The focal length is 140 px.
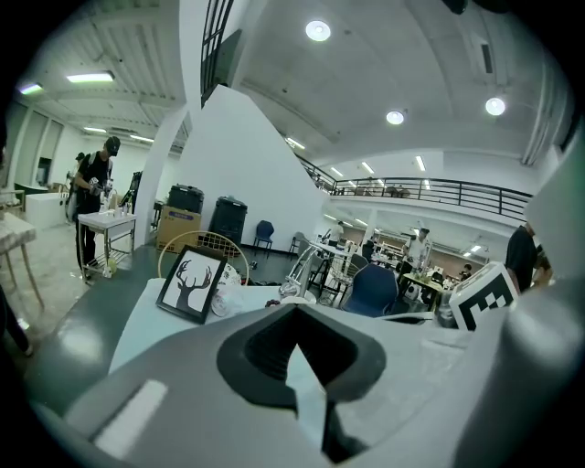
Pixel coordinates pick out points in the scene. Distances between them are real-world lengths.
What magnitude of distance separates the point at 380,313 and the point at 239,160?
11.331 ft

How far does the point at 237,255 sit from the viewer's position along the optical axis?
2.50 m

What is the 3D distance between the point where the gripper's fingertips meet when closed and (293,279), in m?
0.34

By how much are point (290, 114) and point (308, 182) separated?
3.15 metres

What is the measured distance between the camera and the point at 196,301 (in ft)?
0.98

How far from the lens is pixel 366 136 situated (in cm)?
386.8

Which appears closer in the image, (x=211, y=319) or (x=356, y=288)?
(x=211, y=319)

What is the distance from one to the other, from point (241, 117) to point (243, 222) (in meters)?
2.42

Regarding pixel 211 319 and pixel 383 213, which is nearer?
pixel 211 319

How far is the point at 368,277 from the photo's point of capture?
121.3cm

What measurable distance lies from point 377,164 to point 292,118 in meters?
3.60

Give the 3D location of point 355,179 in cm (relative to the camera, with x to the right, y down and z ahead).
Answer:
(236.3, -217.5, 486.7)

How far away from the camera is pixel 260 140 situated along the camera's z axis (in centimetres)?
277.3

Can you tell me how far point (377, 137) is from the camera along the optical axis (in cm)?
362.6

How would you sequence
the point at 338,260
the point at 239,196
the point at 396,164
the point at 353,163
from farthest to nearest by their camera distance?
the point at 353,163 > the point at 396,164 > the point at 239,196 > the point at 338,260

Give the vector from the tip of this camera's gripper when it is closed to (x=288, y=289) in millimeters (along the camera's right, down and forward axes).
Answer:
(-26, 119, 316)

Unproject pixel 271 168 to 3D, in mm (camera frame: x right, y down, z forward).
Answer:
(-524, -1600, 3071)

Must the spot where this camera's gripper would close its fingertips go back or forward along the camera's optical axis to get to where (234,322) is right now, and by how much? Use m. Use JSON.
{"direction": "back", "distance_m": 0.041}

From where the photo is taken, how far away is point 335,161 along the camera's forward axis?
4860 millimetres

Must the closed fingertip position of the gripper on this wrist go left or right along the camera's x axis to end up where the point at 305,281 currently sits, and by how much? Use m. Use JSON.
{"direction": "right", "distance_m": 0.038}

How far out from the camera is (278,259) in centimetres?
323.6

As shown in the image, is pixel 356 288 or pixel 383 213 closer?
pixel 356 288

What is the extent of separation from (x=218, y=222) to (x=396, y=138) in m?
5.47

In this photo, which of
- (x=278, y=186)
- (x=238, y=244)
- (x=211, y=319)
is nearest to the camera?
(x=211, y=319)

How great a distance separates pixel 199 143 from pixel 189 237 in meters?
1.96

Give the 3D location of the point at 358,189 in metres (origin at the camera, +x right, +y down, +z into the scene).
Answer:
(2.443, -1.741, 4.784)

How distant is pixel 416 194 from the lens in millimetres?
3300
